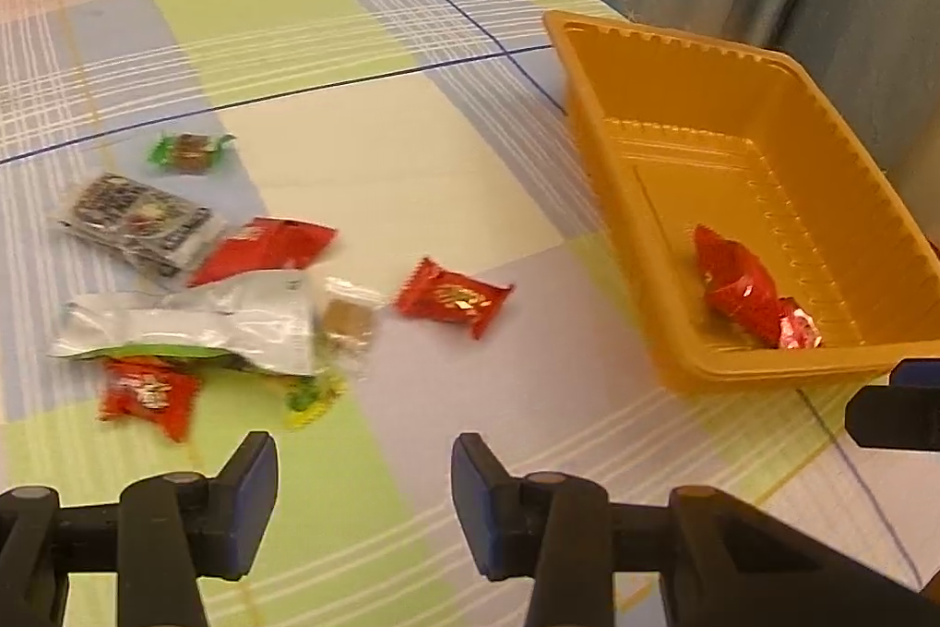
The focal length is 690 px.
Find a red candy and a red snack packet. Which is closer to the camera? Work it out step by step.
Red candy: at (146, 389), depth ≈ 26.5 cm
Red snack packet: at (438, 293), depth ≈ 31.6 cm
Comparison: 26.5 < 31.6
Closer to the camera: red candy
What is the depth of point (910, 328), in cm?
30.5
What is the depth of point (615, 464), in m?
0.28
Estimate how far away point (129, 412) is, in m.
0.27
